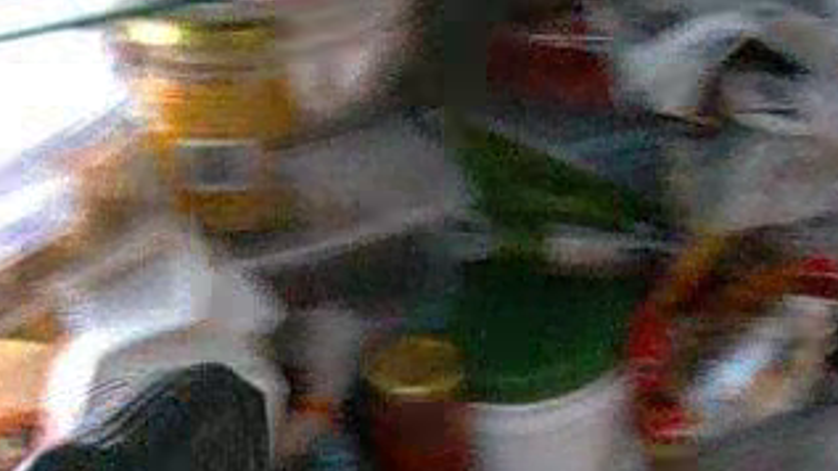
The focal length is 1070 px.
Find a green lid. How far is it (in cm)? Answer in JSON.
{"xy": [545, 377], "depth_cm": 47.5}
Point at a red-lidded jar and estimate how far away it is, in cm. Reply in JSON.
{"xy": [421, 435], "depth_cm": 45.5}
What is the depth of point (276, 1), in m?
0.446
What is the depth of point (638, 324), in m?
0.495
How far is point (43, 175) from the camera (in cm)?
36.4
